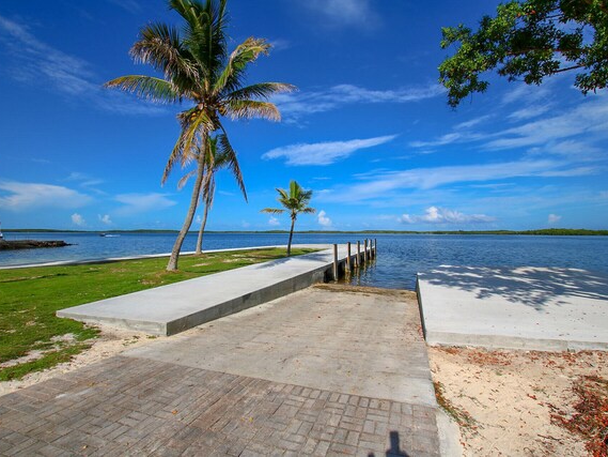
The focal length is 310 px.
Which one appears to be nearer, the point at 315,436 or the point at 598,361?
the point at 315,436

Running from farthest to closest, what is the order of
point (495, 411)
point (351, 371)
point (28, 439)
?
point (351, 371)
point (495, 411)
point (28, 439)

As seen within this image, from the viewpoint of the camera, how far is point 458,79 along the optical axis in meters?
6.40

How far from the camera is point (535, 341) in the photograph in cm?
491

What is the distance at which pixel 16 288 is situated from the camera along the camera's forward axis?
935 cm

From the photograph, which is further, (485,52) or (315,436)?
(485,52)

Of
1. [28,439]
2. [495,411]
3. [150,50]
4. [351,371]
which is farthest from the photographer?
[150,50]

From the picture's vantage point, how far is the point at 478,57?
5.95 meters

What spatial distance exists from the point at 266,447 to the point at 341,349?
262 centimetres

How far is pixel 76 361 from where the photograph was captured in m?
4.40

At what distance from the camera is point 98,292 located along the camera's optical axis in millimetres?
8616

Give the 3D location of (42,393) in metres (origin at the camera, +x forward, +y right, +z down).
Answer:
(3.53, -2.94, 1.86)

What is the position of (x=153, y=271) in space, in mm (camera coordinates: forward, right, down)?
(13293, -6406, 1836)

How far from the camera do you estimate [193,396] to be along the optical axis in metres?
3.51

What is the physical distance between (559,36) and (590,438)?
21.5 feet

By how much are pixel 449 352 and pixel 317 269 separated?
8345 millimetres

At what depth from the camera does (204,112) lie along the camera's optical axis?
11.2 meters

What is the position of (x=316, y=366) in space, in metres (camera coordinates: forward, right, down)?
(4.37, 0.19, 1.95)

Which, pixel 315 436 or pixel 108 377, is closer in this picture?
pixel 315 436

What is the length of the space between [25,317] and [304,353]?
5814 mm

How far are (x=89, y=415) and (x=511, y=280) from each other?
1130 centimetres

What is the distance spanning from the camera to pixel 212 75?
11.8 metres

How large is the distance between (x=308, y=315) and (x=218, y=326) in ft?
7.26
